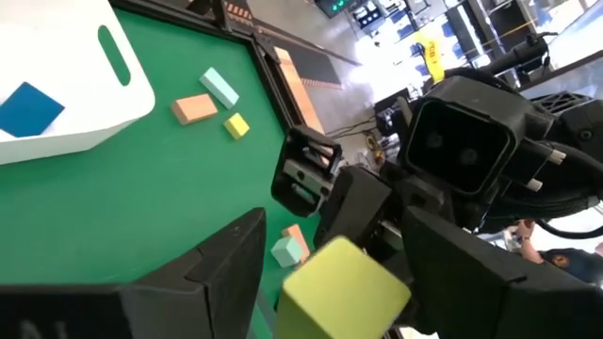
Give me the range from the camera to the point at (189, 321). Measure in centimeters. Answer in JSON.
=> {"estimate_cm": 5.3}
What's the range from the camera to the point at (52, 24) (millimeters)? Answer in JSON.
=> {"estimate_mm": 277}
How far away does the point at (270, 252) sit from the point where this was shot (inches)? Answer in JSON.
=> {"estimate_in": 16.9}
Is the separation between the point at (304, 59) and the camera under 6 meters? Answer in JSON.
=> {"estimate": true}
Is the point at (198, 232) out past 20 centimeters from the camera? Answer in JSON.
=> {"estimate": true}
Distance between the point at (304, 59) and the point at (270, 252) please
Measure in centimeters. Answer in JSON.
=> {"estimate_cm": 288.6}
